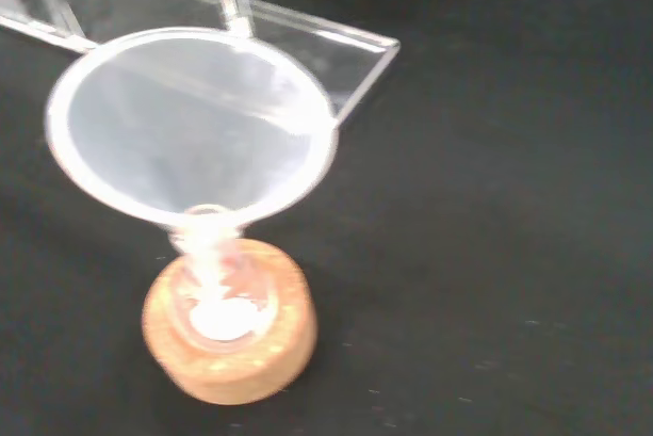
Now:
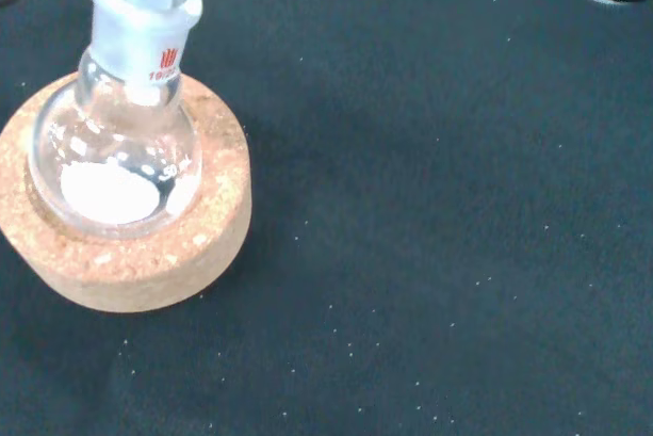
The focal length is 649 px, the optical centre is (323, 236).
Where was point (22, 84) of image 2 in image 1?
[159, 258]
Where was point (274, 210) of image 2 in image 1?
[330, 326]
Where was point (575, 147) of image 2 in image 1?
[551, 259]
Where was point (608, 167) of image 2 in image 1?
[578, 271]
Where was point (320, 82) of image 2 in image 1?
[358, 233]
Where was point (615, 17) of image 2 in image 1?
[578, 158]
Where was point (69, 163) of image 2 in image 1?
[194, 308]
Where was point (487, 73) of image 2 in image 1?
[480, 211]
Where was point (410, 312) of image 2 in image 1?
[432, 391]
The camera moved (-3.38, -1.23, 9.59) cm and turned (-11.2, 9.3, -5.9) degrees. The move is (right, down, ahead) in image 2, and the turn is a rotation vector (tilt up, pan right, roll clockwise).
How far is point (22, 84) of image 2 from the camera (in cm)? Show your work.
In image 1: (159, 258)
Lens distortion: small
Corrected for the turn = (159, 258) rotated by (11.2, -9.3, 5.9) degrees = (43, 104)
Disparity in x = 43 - 22 = 21 px
Pixels from centre = 43 - 323 = -280 px
Depth = (focal length * move right - pixels from centre * move ahead) / disparity = (649 * (-3.38) - (-280) * 9.59) / 21 = (-2193.62 - (-2685.2)) / 21 = 491.58 / 21 = 23.4 cm
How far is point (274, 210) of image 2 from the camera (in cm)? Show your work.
In image 1: (330, 326)
Lens distortion: small
Corrected for the turn = (330, 326) rotated by (11.2, -9.3, 5.9) degrees = (221, 194)
Disparity in x = 221 - 274 = -53 px
Pixels from centre = 221 - 323 = -102 px
Depth = (focal length * move right - pixels from centre * move ahead) / disparity = (649 * (-3.38) - (-102) * 9.59) / (-53) = (-2193.62 - (-978.18)) / (-53) = -1215.44 / (-53) = 22.9 cm
